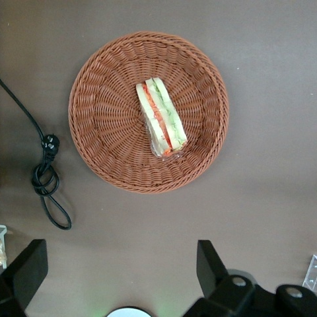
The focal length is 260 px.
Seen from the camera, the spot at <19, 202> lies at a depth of 0.578 meters.
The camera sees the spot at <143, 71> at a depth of 0.482 meters.
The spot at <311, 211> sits 0.577 meters from the camera.
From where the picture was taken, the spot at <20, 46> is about 0.484 meters away.
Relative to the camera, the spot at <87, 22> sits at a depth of 0.473 meters.
